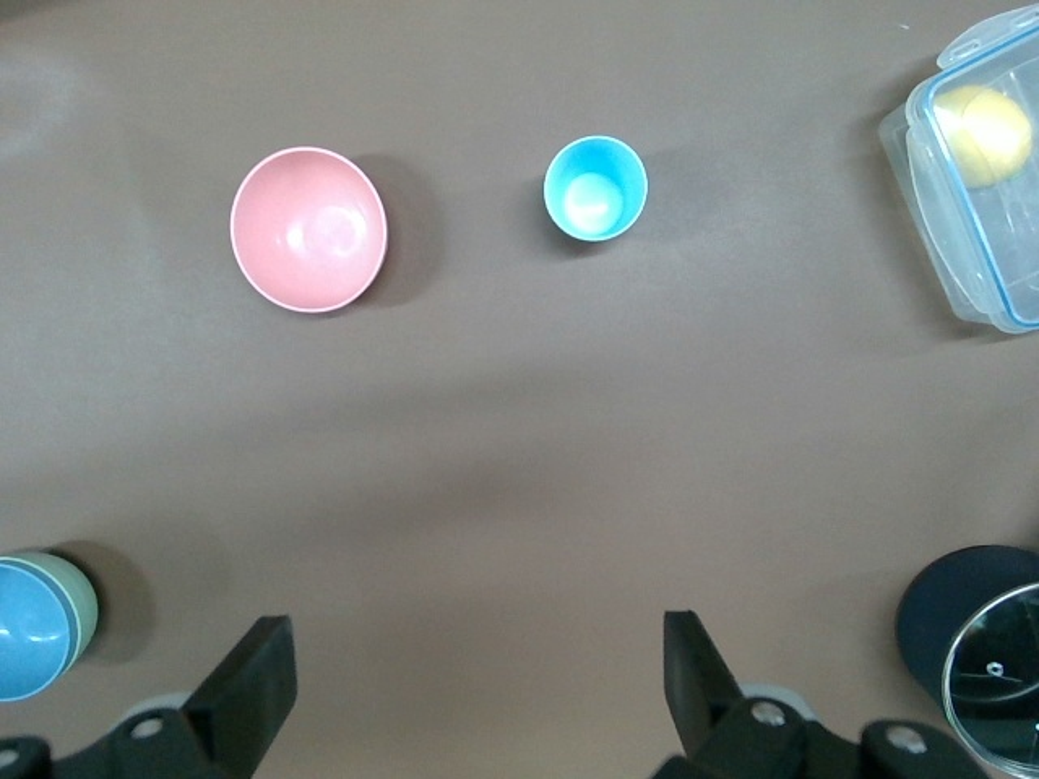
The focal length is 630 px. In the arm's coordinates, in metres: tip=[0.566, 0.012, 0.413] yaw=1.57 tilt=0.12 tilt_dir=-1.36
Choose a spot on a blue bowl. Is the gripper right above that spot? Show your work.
Blue bowl: at (596, 185)
Where the gripper would land: (560, 393)
Error right in the image ≈ 0.032 m
Error up in the image ≈ 0.181 m
Image right, in the arm's axes = (cos(yaw), sin(yaw)) = (cos(1.57), sin(1.57)) = (0.001, 1.000)
Image up, in the arm's axes = (-sin(yaw), cos(yaw)) = (-1.000, 0.001)
Move = error right · image right + error up · image up = 0.032 · (0.001, 1.000) + 0.181 · (-1.000, 0.001) = (-0.181, 0.032) m
New position = tip + move = (0.566, 0.012) + (-0.181, 0.032) = (0.385, 0.044) m
Distance to move = √((-0.181)² + 0.032²) = 0.184 m
Lined up (within 0.02 m)? 0.184 ≥ 0.02, so no
